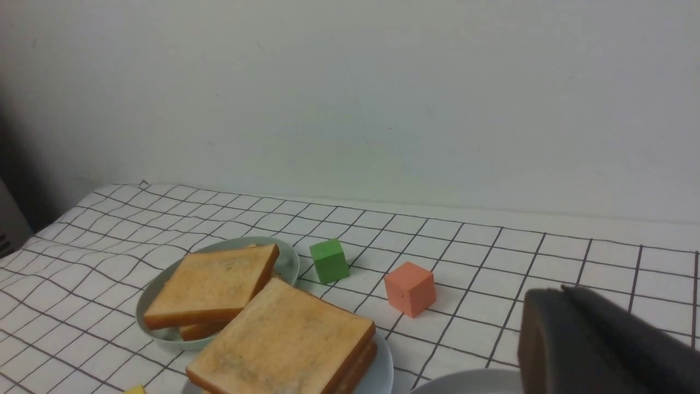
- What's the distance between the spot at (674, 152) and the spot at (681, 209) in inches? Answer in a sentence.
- My estimate is 2.6 inches.
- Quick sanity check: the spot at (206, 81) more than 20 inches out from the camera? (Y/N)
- Y
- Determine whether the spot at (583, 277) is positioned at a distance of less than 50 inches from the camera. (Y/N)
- Y
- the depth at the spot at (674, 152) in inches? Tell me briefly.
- Depth: 19.8 inches.
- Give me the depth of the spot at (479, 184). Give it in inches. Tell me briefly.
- Maybe 24.4 inches.
